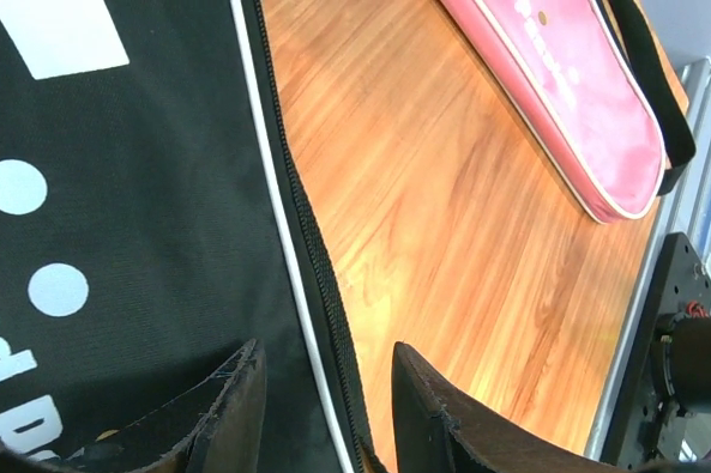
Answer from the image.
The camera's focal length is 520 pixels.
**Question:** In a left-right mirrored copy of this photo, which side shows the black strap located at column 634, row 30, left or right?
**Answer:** left

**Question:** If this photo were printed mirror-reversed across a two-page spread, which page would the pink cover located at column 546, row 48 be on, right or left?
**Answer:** left

